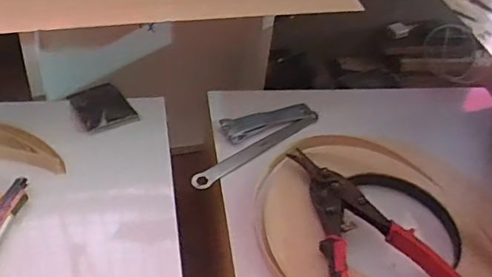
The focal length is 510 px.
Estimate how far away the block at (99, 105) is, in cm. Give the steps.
Edge pixels: (75, 116), (128, 100)
True size across the line of sight ≈ 7.7 cm
Size in pixels = √((128 - 75)² + (116 - 100)²) = 55 px
Depth = focal length · true size / size in pixels = 510 · 7.7 / 55 = 71.4 cm
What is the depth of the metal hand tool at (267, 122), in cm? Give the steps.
Edge pixels: (221, 133), (316, 114)
True size across the line of sight ≈ 13.5 cm
Size in pixels = √((316 - 221)² + (133 - 114)²) = 97 px
Depth = focal length · true size / size in pixels = 510 · 13.5 / 97 = 71.0 cm
